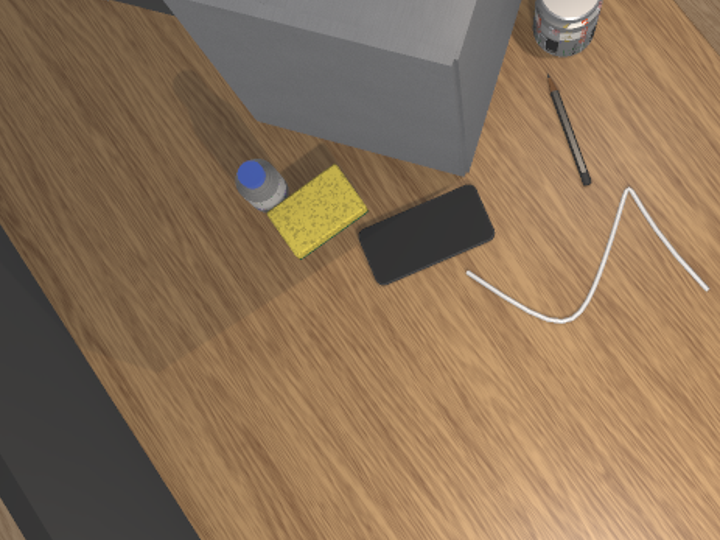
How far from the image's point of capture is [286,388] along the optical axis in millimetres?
1291

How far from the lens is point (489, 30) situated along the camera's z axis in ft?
3.50

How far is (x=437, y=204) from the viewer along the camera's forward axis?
1.29 m

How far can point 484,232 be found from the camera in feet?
4.20

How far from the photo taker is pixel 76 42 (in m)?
1.39

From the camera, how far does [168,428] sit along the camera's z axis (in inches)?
51.25

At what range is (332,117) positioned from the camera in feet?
3.96

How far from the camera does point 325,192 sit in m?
1.29

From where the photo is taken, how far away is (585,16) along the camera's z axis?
1.19 m

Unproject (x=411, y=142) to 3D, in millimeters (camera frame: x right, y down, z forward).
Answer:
(57, -141, 1209)
